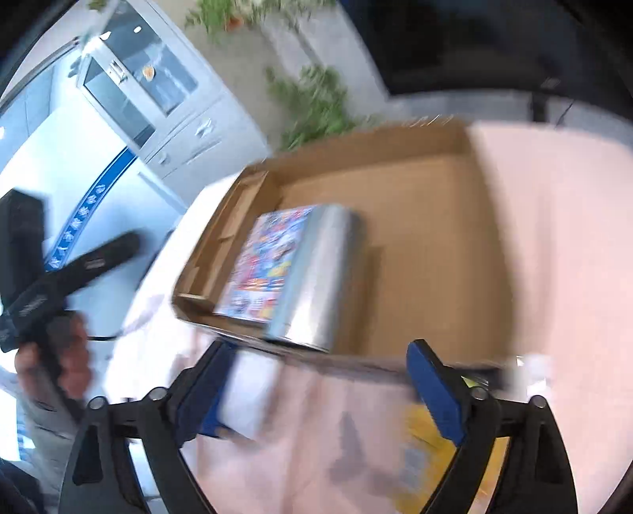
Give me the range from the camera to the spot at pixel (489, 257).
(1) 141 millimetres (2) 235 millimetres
2
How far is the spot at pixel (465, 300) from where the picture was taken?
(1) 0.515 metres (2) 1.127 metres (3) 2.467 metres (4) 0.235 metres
4
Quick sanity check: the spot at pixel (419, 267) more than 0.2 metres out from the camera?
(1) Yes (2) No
1
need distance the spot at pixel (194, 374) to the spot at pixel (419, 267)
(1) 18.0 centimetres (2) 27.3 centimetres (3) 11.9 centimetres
2
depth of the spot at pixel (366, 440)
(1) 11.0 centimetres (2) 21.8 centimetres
2
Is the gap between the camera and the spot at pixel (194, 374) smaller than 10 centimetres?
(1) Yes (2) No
1
